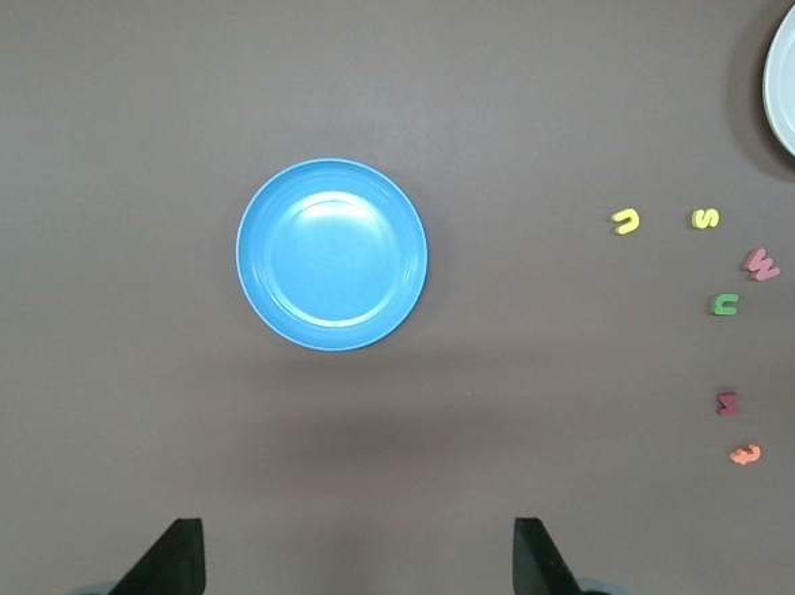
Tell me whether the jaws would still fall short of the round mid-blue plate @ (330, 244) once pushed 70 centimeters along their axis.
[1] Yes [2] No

2

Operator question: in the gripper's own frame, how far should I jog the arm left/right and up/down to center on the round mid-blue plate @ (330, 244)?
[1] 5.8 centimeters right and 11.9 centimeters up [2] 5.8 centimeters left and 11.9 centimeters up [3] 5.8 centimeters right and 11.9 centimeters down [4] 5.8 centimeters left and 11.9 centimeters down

2

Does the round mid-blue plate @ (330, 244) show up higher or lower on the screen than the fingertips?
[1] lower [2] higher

2

